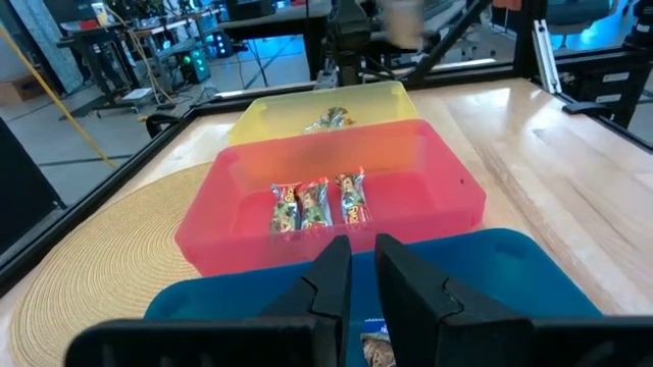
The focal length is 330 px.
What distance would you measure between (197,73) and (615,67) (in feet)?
14.615

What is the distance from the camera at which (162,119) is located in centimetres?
72.3

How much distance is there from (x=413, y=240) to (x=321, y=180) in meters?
0.163

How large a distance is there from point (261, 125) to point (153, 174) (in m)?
0.198

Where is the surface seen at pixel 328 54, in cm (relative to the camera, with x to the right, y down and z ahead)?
(-0.3, -29.3, 72.7)

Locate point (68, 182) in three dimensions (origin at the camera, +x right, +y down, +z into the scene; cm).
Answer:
(-211.8, -3.3, 265.8)

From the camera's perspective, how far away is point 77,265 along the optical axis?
368mm

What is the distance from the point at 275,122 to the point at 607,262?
19.11 inches

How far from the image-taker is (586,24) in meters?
3.094

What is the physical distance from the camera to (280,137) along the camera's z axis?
1.946ft

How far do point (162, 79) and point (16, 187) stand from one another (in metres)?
2.469

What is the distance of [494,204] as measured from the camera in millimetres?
355

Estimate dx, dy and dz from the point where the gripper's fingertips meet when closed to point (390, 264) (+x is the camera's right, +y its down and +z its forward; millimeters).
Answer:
(6, 1, -24)

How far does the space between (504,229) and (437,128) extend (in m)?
0.345

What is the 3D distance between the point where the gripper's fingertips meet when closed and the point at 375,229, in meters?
0.146

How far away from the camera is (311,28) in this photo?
3.780ft

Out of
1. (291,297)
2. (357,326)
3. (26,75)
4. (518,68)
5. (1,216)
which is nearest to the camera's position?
(291,297)

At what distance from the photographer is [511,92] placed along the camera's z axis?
2.074 feet

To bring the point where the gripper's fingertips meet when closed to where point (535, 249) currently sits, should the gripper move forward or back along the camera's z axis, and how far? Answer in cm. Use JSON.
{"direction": "forward", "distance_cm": 9.6}

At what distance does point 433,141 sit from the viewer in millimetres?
381

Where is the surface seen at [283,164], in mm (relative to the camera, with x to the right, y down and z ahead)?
(-60, -29, 430)

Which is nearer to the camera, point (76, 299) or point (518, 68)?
point (76, 299)

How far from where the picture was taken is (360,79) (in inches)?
28.59

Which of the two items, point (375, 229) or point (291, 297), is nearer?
point (291, 297)

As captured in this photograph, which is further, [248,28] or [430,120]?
[248,28]

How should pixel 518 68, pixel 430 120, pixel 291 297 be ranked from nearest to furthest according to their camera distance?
pixel 291 297 < pixel 430 120 < pixel 518 68

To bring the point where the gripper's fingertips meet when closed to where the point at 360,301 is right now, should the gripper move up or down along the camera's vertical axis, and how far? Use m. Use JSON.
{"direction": "down", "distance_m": 0.064}
